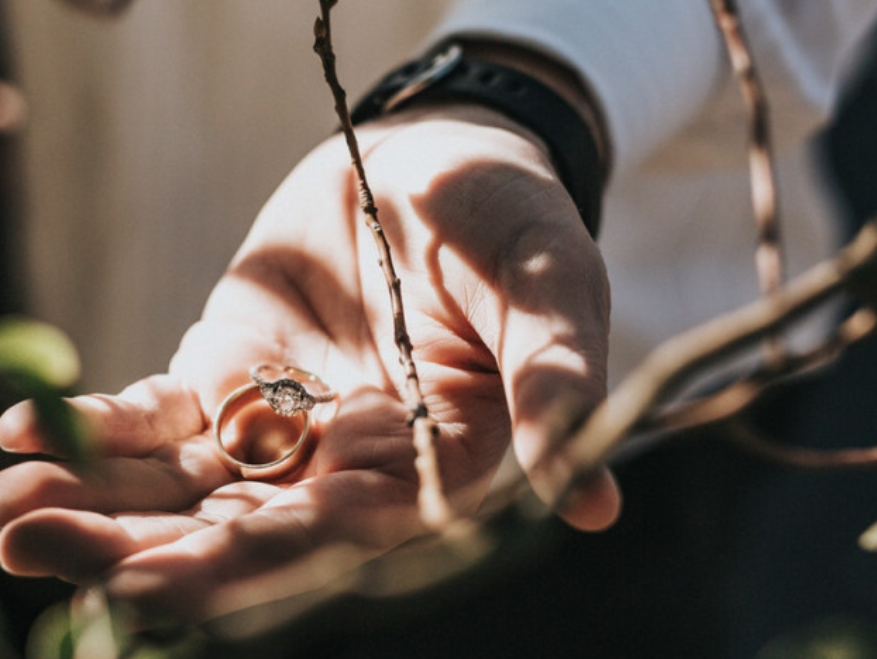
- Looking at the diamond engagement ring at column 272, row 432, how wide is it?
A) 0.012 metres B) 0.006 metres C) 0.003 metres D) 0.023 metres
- D
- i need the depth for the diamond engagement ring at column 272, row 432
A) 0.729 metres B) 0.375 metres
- B
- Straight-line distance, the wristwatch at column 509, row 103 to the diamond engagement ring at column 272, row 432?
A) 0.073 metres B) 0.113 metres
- B
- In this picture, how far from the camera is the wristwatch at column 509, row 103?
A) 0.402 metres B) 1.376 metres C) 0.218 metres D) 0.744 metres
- A
